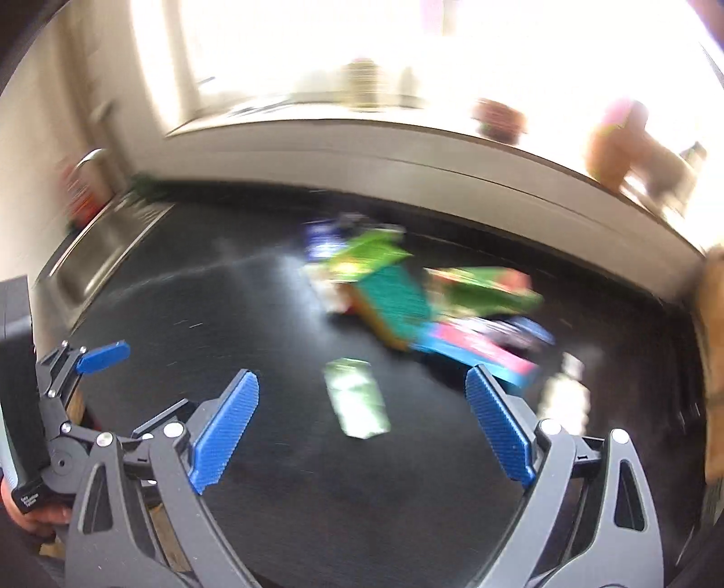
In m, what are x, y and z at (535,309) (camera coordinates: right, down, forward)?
(0.236, 0.017, 0.332)

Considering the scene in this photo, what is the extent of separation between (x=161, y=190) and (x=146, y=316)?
1.555ft

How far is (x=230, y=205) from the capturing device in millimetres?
516

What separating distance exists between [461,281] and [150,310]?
0.471 meters

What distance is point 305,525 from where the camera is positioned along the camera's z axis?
0.197 m

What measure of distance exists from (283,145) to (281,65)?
16.9 cm

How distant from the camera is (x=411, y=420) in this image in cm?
26.2

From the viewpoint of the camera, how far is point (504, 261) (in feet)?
1.264

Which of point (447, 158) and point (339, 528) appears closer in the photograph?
point (339, 528)

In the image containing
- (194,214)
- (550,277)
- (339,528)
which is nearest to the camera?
(339,528)

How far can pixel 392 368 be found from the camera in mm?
298

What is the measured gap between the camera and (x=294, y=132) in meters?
0.374

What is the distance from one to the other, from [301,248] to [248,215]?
0.162 metres

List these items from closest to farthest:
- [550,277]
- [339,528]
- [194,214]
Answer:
1. [339,528]
2. [550,277]
3. [194,214]

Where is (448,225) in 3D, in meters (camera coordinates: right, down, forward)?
(0.125, -0.106, 0.390)

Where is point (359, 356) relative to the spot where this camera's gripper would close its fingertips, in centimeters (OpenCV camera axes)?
(-0.6, 3.0, 17.9)

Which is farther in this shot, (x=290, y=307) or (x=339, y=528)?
(x=290, y=307)

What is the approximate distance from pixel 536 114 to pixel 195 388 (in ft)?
1.899

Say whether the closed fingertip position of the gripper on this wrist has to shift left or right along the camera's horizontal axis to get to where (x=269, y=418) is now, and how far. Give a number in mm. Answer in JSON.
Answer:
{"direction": "left", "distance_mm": 103}

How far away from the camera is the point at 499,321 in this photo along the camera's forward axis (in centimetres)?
31.3

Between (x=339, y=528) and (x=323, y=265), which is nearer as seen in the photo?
(x=339, y=528)

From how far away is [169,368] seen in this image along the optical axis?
0.299 m

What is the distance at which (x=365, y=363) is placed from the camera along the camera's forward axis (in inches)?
11.95

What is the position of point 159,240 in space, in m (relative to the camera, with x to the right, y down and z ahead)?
(-0.442, -0.121, 0.471)

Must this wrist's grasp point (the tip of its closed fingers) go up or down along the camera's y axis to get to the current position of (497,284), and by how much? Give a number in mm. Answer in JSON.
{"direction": "up", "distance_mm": 52}

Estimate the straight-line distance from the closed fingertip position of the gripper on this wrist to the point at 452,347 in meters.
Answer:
0.164

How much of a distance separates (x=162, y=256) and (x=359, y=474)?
1.666ft
